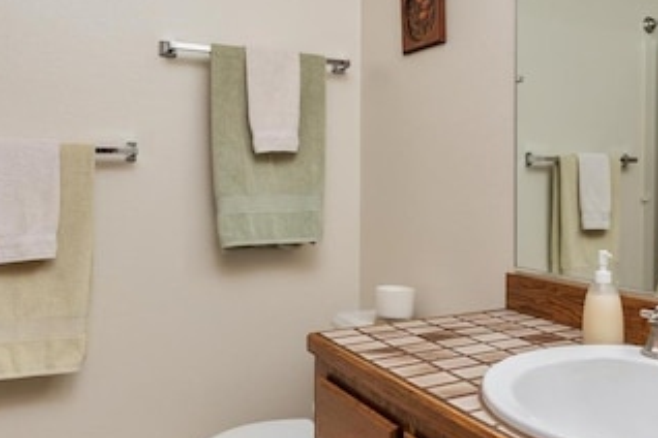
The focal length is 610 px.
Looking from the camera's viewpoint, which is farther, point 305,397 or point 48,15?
point 305,397

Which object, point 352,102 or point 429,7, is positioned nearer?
point 429,7

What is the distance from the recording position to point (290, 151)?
2.01 m

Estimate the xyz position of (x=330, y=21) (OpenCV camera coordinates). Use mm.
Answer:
(8, -705, 2153)

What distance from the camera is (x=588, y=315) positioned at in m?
1.16

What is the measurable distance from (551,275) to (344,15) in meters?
1.22

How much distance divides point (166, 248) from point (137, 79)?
1.75ft

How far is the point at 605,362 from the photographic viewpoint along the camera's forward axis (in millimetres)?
1038

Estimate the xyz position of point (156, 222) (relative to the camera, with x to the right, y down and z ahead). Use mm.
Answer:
(-536, 7, 1945)

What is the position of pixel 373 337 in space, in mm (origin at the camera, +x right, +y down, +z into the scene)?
(94, 242, 1262)

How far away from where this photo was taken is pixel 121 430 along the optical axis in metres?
1.94

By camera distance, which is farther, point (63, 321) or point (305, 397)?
point (305, 397)

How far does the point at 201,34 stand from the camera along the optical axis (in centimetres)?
197

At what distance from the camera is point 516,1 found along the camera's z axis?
1.52 meters

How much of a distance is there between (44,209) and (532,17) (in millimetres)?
1403

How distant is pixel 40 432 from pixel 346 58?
1.54m

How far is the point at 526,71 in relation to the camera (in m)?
1.51

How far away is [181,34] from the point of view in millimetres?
1940

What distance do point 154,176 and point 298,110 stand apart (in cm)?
51

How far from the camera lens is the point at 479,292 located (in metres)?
1.69

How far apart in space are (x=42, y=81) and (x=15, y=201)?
359 millimetres
